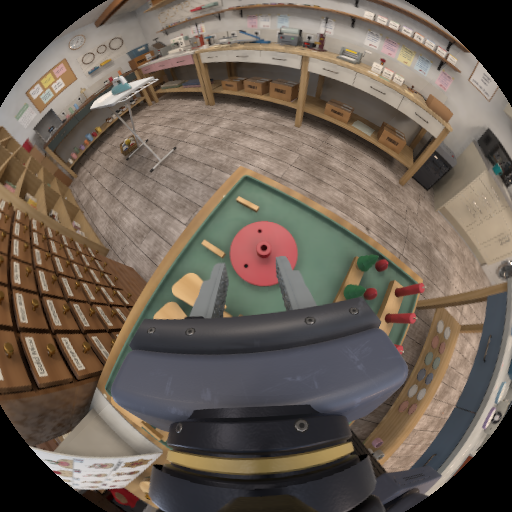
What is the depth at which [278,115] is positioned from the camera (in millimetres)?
1637

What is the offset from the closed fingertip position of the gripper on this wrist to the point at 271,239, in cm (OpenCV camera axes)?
(2.6, -3.6, 9.1)

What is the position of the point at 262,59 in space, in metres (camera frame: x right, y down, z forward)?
(0.060, -1.809, 0.918)

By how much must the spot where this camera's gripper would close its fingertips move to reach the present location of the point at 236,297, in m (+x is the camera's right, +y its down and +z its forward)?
(-0.023, 0.045, 0.079)

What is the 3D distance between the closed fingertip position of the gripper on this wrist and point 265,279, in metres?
0.080

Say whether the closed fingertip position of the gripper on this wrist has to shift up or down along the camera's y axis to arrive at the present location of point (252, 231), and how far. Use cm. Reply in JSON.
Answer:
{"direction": "up", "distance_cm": 4.8}

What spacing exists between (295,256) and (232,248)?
0.090m

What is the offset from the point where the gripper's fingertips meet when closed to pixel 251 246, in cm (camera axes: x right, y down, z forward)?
(-0.2, -2.6, 8.9)

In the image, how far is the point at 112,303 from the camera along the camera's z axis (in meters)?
0.510

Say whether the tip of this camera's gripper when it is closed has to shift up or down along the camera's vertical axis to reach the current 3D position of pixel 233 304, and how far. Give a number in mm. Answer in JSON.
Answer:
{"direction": "down", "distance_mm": 55}

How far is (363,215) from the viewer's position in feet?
4.012

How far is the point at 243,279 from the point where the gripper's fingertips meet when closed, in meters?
0.082

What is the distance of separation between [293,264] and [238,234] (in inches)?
3.54

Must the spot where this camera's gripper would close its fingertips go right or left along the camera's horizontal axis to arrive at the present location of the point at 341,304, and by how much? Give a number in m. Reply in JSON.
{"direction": "right", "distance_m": 0.043}

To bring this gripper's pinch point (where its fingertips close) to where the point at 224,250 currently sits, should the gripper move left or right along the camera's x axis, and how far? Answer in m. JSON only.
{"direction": "left", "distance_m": 0.043}

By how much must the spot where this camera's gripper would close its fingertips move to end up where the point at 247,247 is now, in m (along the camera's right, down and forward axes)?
(-0.008, -0.024, 0.089)

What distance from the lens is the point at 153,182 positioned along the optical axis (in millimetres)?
1402

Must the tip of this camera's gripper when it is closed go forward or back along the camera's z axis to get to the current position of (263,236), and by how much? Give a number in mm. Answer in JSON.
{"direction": "forward", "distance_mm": 93}

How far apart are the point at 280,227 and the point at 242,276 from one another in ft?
0.297

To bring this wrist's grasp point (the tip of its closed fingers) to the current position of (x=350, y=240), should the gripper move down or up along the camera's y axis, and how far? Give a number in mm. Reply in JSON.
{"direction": "up", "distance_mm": 37}
